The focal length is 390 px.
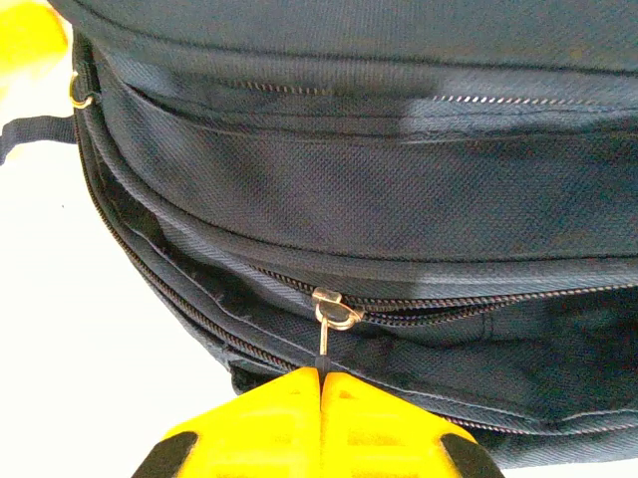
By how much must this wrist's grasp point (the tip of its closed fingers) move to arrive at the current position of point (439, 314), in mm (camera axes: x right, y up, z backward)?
(34, 15, -21)

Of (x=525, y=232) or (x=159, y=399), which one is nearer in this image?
(x=525, y=232)

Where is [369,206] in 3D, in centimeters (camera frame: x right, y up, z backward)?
(1.3, 0.9, -10.3)

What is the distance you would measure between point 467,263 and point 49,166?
0.25 meters

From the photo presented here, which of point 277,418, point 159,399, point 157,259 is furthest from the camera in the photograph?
point 159,399

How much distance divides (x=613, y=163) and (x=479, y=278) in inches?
1.57

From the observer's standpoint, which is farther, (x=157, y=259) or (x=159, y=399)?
(x=159, y=399)

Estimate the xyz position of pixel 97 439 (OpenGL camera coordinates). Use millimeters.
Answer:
(-120, -107, -211)

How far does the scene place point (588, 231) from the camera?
9.2 cm

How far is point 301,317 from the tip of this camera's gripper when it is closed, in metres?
0.04

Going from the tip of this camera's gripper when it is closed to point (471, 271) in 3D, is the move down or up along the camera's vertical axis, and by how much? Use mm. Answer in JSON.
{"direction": "up", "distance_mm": 29}

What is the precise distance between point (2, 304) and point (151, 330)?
3.83 inches

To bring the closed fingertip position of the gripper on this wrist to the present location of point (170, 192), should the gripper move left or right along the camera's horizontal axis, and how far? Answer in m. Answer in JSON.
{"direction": "left", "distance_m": 0.045}

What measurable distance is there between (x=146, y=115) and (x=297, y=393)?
0.290 ft

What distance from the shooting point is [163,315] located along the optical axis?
0.697 ft

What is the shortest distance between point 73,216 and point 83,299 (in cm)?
4.9

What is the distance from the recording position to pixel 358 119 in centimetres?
9.7

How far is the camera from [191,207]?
0.12 meters

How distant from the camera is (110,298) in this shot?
21.8 centimetres

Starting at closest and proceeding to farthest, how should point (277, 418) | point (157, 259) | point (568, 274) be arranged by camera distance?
point (277, 418)
point (568, 274)
point (157, 259)

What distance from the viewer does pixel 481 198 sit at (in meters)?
0.10

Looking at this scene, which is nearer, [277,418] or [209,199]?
[277,418]

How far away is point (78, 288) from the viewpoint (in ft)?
0.73

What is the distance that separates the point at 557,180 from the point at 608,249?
0.064 feet

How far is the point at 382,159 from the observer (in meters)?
0.10

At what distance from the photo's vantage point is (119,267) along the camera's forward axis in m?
0.22

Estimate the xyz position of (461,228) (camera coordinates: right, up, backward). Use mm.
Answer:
(36, 3, -99)
